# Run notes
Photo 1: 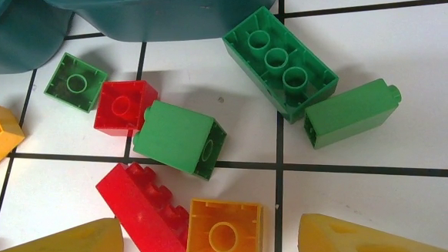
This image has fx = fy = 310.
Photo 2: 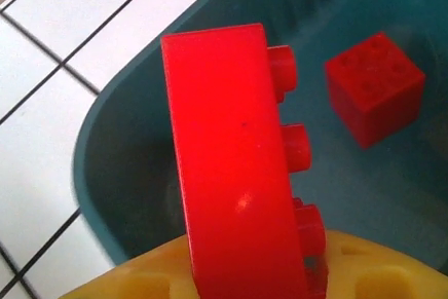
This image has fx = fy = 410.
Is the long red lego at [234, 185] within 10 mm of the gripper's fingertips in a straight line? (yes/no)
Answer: no
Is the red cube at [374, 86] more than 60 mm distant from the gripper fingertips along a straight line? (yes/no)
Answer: yes
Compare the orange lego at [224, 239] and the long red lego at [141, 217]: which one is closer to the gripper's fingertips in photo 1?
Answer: the orange lego
